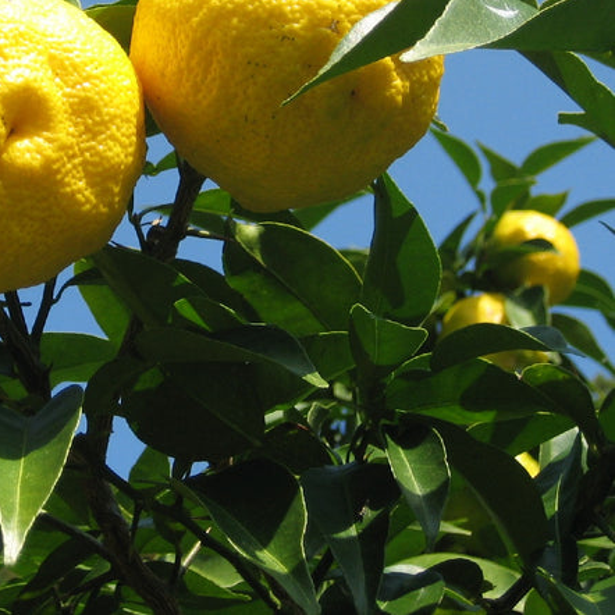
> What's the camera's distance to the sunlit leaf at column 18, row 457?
About 38.7cm.
